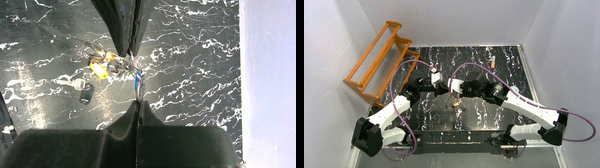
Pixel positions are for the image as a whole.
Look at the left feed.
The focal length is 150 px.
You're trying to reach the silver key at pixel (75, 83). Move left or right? Left
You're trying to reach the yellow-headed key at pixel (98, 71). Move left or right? Left
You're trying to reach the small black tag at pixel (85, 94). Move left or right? Left
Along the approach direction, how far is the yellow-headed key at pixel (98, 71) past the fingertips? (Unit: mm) 150 millimetres
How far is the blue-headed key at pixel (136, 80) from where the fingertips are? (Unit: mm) 24 millimetres
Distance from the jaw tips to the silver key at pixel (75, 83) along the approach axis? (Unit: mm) 125 millimetres
